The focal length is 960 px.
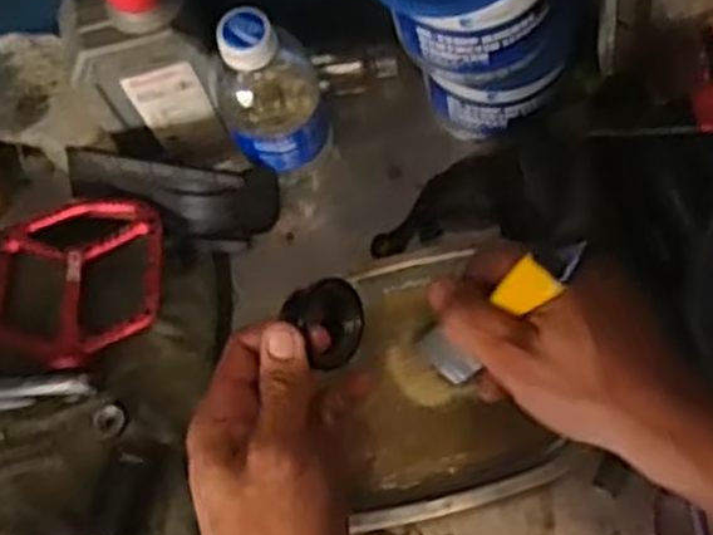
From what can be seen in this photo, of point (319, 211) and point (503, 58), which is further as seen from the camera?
point (319, 211)

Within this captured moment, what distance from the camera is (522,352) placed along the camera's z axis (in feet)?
1.427

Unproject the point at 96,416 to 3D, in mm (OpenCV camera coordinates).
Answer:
(-156, 88, 617)

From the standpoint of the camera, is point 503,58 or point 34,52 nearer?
point 503,58

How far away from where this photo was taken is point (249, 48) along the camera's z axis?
518 mm

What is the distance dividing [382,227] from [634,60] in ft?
0.660

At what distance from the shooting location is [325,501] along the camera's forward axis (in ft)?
1.484

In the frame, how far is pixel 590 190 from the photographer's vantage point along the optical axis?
1.860ft

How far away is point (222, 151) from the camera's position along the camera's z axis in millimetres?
655

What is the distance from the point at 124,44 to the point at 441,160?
0.232 meters

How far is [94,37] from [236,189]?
0.451ft

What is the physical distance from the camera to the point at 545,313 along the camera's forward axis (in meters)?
0.436

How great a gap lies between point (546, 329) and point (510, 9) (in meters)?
0.173

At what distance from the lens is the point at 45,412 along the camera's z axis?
0.618 metres

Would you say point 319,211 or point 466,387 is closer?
point 466,387

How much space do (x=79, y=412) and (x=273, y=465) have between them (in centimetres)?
22.4

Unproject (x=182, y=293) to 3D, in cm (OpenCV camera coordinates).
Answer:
(-10.9, 1.4, 63.3)

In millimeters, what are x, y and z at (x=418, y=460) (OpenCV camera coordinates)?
(40, 115, 597)

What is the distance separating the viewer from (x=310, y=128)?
0.597m

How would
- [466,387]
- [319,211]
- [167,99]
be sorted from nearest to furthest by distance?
[466,387], [167,99], [319,211]

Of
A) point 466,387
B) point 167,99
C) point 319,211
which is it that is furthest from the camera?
point 319,211

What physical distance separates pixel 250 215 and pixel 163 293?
73mm

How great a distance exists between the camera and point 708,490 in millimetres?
398
